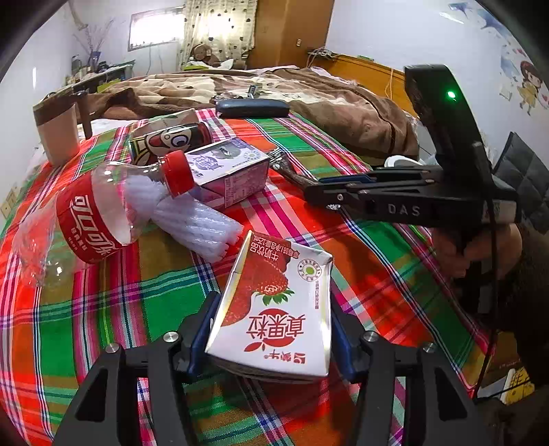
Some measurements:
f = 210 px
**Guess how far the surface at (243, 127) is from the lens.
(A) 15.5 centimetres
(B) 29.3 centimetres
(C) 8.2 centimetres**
B

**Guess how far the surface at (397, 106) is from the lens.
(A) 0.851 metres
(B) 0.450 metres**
A

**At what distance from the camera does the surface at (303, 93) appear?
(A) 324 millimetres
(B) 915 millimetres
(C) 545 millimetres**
B

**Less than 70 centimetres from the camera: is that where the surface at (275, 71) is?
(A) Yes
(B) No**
B

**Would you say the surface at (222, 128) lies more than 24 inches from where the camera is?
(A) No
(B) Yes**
A

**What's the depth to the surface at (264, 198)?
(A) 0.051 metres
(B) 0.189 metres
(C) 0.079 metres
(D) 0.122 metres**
B

